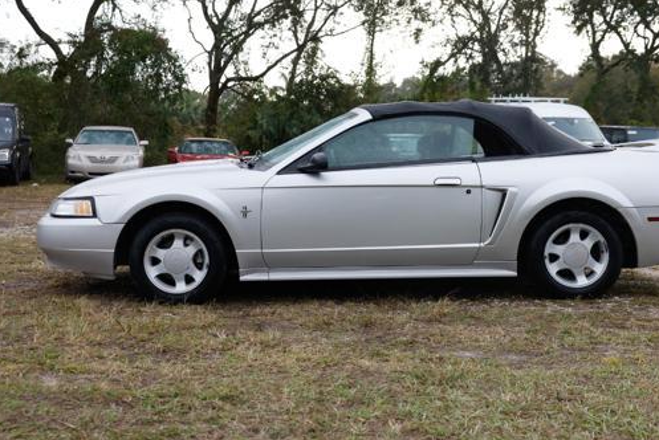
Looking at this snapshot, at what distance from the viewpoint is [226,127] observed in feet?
114

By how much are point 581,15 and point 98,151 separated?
83.0 feet

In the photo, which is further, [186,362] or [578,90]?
[578,90]

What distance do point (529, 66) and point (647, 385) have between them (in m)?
39.2

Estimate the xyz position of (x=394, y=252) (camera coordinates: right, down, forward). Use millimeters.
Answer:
(444, 222, 6475)

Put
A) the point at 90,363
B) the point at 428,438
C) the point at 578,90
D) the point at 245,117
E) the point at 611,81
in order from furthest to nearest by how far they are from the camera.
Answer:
the point at 578,90 > the point at 611,81 > the point at 245,117 > the point at 90,363 > the point at 428,438

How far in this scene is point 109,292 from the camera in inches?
276

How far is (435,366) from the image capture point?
15.4 ft

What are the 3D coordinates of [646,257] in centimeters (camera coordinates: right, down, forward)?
(226, 27, 670)

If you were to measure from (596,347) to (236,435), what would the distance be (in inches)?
95.4

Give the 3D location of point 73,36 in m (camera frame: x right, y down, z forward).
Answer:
(-8.48, -6.09, 31.53)

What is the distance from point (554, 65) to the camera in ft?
145

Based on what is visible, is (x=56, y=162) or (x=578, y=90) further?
(x=578, y=90)

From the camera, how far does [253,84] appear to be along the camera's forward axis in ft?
122

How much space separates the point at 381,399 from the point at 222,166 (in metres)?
3.28

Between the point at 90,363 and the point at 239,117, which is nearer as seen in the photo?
the point at 90,363

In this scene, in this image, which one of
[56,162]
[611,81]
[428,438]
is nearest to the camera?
[428,438]

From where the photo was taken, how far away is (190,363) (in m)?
4.74

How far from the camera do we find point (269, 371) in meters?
4.56

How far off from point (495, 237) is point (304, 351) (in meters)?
2.11

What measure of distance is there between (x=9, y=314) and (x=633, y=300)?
4.27 m

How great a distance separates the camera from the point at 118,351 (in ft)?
16.4

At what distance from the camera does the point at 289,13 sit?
3649 cm
